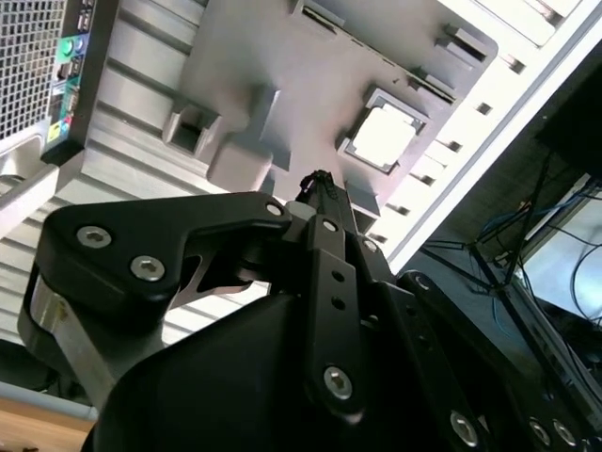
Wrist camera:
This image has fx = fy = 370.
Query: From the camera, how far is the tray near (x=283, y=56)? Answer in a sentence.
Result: In this image, the depth of the tray near (x=283, y=56) is roughly 300 mm.
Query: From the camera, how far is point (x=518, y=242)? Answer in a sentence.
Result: In this image, the depth of point (x=518, y=242) is roughly 1123 mm.
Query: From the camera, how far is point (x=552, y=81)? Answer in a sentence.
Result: In this image, the depth of point (x=552, y=81) is roughly 311 mm.
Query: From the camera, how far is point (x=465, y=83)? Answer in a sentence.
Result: In this image, the depth of point (x=465, y=83) is roughly 307 mm.
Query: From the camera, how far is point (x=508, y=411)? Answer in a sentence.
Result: In this image, the depth of point (x=508, y=411) is roughly 84 mm.
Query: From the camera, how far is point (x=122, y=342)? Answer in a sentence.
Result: In this image, the depth of point (x=122, y=342) is roughly 72 mm.
